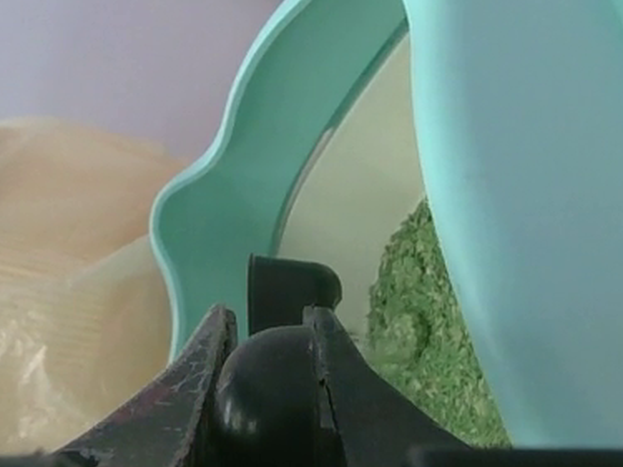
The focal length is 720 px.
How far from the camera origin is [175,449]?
0.251 feet

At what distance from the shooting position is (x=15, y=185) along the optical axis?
0.460 m

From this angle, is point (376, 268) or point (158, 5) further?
point (158, 5)

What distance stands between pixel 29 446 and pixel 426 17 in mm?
340

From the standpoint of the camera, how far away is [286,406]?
0.100 m

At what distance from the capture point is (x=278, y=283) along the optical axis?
20.2 cm

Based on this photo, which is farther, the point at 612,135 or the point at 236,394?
the point at 612,135

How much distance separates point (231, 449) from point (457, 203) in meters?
0.096

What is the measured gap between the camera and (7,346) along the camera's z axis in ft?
1.308

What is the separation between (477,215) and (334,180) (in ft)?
1.013

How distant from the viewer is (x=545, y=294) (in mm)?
159

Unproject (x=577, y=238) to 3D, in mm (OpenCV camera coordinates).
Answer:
(62, 1, 169)

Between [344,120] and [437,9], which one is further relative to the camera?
[344,120]

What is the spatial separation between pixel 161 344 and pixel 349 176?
161mm

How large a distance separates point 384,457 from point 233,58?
0.846 meters

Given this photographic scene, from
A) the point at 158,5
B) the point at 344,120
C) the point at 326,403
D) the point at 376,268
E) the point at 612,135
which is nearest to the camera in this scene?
the point at 326,403

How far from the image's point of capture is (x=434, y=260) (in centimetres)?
45.8

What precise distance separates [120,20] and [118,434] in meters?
0.821

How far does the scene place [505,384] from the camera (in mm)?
153

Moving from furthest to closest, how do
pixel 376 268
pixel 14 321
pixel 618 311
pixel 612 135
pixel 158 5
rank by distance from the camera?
pixel 158 5 → pixel 376 268 → pixel 14 321 → pixel 612 135 → pixel 618 311

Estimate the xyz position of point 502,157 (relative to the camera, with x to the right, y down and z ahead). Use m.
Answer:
(0.047, -0.019, 0.178)

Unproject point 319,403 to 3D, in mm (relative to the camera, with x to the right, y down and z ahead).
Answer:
(1, 22, 96)

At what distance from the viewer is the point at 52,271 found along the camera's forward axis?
42.6cm
